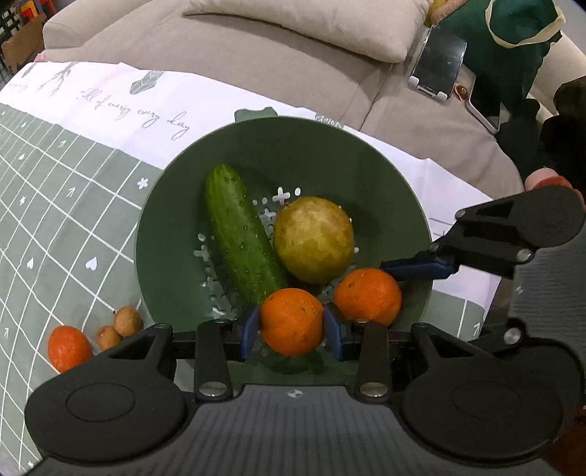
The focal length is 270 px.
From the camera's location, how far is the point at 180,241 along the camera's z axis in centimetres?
19.5

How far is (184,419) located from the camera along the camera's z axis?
4.6 cm

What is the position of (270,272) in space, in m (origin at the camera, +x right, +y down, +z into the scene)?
(-0.017, 0.020, 0.188)

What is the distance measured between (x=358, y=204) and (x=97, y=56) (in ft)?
1.870

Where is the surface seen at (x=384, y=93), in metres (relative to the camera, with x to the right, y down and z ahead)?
(0.138, -0.232, 0.359)

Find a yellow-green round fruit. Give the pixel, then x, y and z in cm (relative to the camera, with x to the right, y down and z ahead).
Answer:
(314, 239), at (1.3, -0.3, 18.2)

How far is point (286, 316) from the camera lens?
0.468 ft

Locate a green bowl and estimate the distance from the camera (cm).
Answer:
[329,147], 20.4 cm

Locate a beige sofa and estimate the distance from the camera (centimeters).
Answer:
[256,55], 33.7 centimeters

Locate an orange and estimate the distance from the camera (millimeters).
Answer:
(291, 320), 142 millimeters

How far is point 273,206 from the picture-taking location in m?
0.250

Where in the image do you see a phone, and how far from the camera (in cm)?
[437, 69], 32.4 cm

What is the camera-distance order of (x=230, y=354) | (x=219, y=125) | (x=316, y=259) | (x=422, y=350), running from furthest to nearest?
(x=219, y=125)
(x=316, y=259)
(x=230, y=354)
(x=422, y=350)

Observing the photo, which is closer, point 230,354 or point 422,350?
point 422,350

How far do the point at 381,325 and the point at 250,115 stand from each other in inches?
6.64

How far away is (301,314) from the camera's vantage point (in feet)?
0.470

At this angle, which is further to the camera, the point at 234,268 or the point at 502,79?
the point at 502,79

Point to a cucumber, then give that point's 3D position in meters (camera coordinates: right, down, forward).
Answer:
[238, 233], at (-0.038, -0.007, 0.184)

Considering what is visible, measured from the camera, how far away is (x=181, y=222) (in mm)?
194

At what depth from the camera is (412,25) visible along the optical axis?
32.3cm

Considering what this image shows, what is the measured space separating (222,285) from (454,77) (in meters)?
0.446

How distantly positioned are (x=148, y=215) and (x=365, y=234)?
17.2 cm

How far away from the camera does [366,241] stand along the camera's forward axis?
0.757 feet
